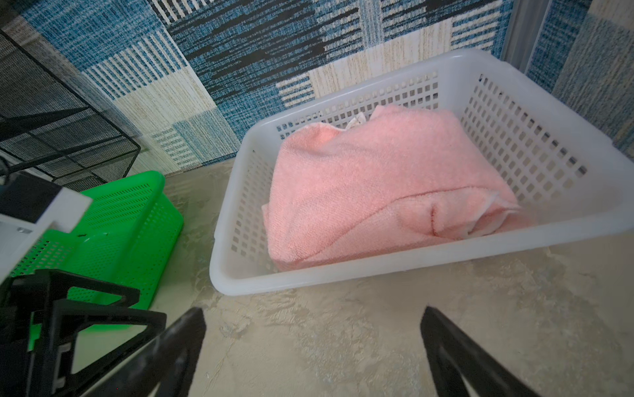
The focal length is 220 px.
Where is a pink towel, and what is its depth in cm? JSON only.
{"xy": [377, 186], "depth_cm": 21.7}
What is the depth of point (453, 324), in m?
0.08
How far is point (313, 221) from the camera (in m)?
0.23
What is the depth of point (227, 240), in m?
0.25
